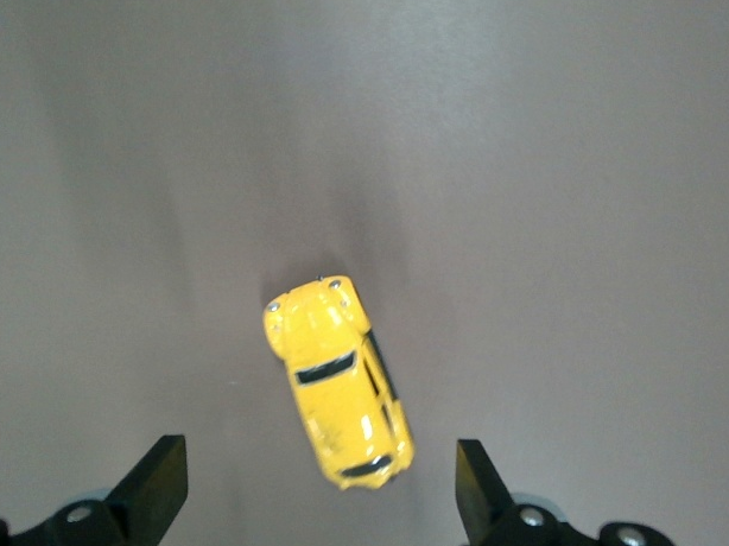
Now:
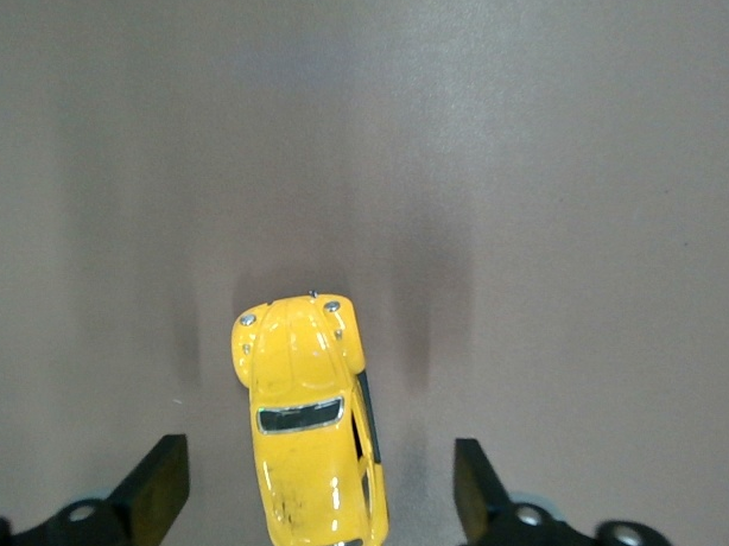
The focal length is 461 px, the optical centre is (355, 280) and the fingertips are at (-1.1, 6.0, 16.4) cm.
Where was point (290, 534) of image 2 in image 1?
[335, 459]
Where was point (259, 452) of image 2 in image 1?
[301, 402]
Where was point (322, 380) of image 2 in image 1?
[337, 341]
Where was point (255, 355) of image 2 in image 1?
[284, 332]
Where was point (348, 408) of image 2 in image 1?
[361, 358]
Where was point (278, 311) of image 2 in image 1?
[295, 296]
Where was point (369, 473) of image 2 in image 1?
[388, 404]
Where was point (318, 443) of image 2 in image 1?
[343, 386]
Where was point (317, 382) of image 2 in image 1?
[334, 343]
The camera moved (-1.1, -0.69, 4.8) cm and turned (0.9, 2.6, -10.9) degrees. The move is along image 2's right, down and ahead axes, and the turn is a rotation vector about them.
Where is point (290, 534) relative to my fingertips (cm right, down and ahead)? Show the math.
In image 1: (335, 459)
Lens distortion: small
Corrected for the turn = (335, 459) rotated by (-0.9, -2.6, 10.9) degrees = (279, 459)
Parallax in y = 459 − 534 = -75 px
Pixels from centre = 459 − 280 = 179 px
Depth = (focal length × move down − pixels from centre × move ahead) ÷ parallax = (461 × (-0.69) − 179 × 4.8) ÷ (-75) = (-318.09 − 859.2) ÷ (-75) = -1177.29 ÷ (-75) = 15.7 cm
Right of the camera = (x − centre x) × depth ÷ focal length = (290 − 355) × 15.7 ÷ 461 = -2.2 cm
Down from the camera = (y − centre y) × depth ÷ focal length = (534 − 280) × 15.7 ÷ 461 = 8.7 cm
From the fingertips = (right, down, depth) − fingertips = (-2.2, 8.7, 15.7) − (-1.1, 6.0, 16.4) = (-1.1, 2.7, -0.7) cm
If I closed now, would that point be between the fingertips? no
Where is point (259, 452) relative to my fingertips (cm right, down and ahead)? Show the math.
In image 1: (301, 402)
Lens distortion: small
Corrected for the turn = (301, 402) rotated by (-0.9, -2.6, 10.9) degrees = (256, 396)
Parallax in y = 396 − 452 = -56 px
Pixels from centre = 396 − 280 = 116 px
Depth = (focal length × move down − pixels from centre × move ahead) ÷ parallax = (461 × (-0.69) − 116 × 4.8) ÷ (-56) = (-318.09 − 556.8) ÷ (-56) = -874.89 ÷ (-56) = 15.6 cm
Right of the camera = (x − centre x) × depth ÷ focal length = (259 − 355) × 15.6 ÷ 461 = -3.2 cm
Down from the camera = (y − centre y) × depth ÷ focal length = (452 − 280) × 15.6 ÷ 461 = 5.8 cm
From the fingertips = (right, down, depth) − fingertips = (-3.2, 5.8, 15.6) − (-1.1, 6.0, 16.4) = (-2.1, -0.2, -0.8) cm
If I closed now, would that point be between the fingertips? maybe
